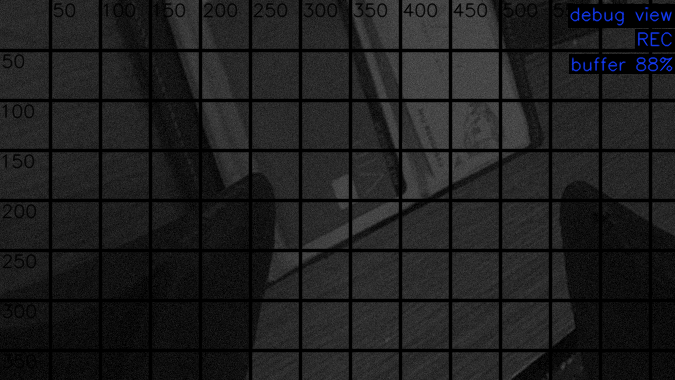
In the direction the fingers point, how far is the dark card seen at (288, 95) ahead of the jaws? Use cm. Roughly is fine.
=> about 6 centimetres
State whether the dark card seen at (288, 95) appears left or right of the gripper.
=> left
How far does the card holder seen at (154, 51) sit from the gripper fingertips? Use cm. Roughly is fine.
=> about 10 centimetres
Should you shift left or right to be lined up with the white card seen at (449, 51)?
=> right
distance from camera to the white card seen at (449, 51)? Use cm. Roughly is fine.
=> about 26 centimetres
